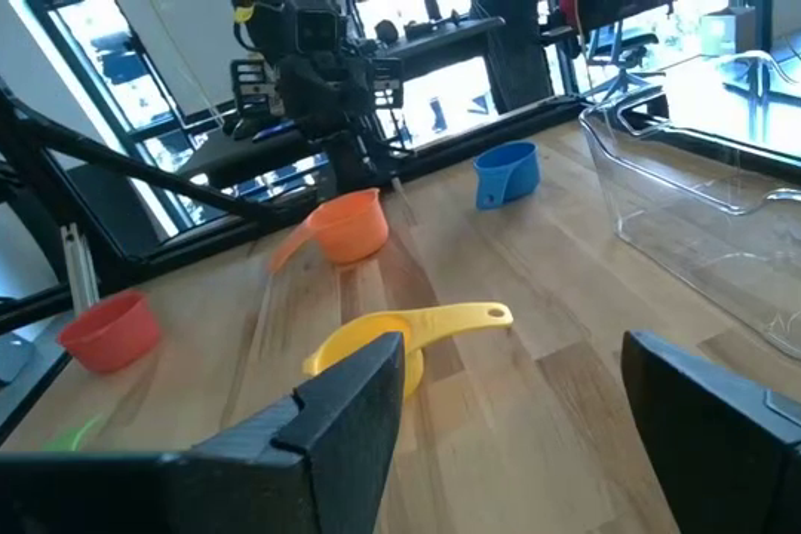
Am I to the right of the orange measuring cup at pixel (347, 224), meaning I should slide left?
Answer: Yes
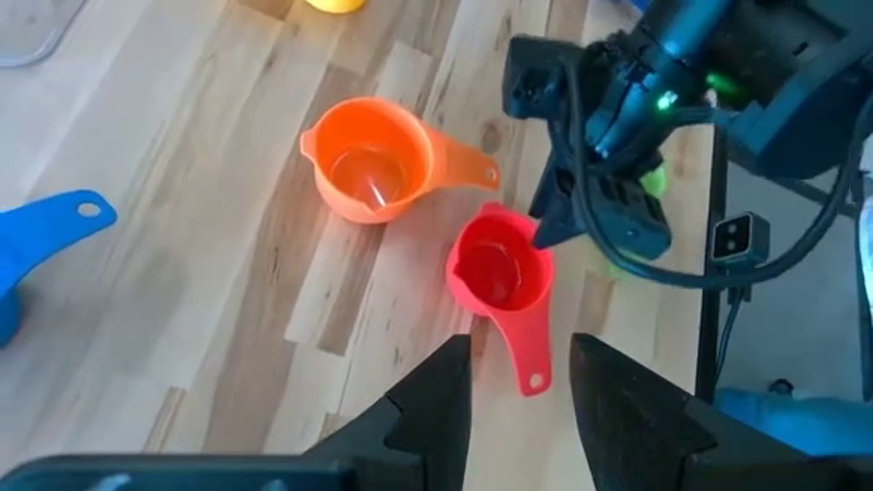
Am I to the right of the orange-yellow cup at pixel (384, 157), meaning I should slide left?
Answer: Yes
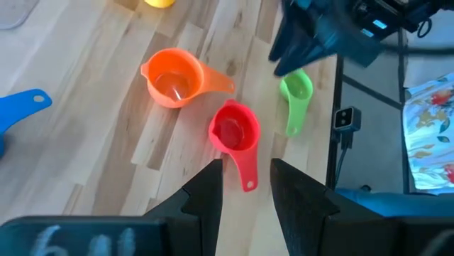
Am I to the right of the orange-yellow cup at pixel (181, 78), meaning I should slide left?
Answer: Yes
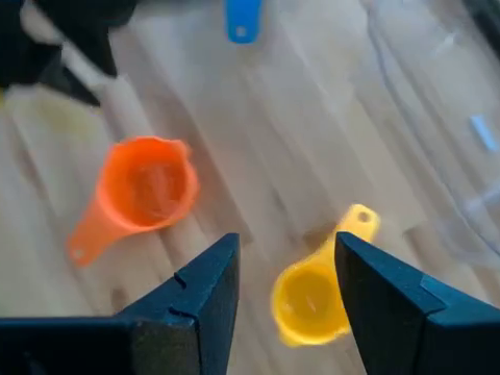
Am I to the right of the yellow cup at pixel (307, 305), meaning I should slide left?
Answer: No
